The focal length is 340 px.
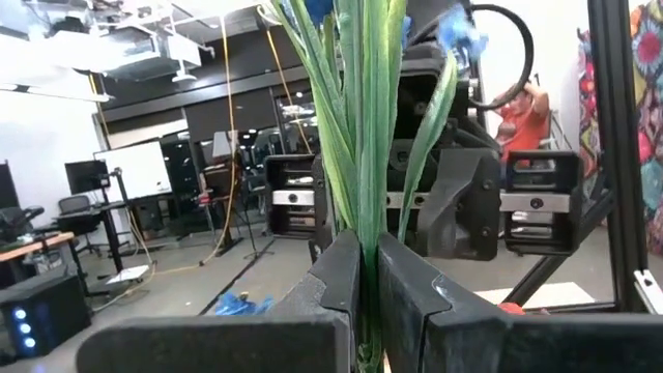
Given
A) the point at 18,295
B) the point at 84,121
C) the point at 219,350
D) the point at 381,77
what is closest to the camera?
the point at 219,350

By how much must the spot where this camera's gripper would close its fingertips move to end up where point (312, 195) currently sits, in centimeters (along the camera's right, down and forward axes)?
(-2.5, -1.5, 11.2)

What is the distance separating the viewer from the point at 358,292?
0.219 ft

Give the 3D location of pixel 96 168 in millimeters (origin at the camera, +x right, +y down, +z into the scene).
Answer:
(-2439, -220, 3405)

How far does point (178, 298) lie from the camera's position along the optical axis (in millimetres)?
3216

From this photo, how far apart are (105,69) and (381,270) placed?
5.389m

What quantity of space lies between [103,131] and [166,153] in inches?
41.00

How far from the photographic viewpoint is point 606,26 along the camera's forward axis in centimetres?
47.2

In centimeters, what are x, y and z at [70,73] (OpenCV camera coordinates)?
(-338.0, -149.6, 424.7)

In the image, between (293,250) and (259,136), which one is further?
(259,136)

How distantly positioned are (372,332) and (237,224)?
16.339 ft

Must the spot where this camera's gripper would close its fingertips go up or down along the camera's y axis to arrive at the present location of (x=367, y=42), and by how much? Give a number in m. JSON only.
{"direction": "up", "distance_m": 0.062}

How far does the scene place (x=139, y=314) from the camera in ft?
9.906

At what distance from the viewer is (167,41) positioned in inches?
163.76

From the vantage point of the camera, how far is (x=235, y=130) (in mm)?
4775

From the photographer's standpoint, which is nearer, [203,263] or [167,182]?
[203,263]

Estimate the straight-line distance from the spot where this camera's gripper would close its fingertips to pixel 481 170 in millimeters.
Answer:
95

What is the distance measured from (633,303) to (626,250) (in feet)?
0.275

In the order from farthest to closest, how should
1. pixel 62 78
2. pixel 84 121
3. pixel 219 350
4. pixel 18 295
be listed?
pixel 84 121 > pixel 62 78 > pixel 18 295 > pixel 219 350

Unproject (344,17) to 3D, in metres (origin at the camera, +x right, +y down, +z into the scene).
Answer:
(0.003, -0.052, 0.100)

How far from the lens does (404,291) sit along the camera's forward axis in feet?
0.224

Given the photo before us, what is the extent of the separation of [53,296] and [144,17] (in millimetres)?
2842

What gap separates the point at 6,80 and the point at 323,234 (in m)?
4.954

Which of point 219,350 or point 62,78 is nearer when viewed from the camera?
point 219,350

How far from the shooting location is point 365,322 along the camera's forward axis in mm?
94

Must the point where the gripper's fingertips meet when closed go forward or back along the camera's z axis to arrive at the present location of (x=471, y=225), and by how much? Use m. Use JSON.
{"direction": "forward", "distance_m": 0.064}

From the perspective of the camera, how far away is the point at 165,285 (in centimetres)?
363.1
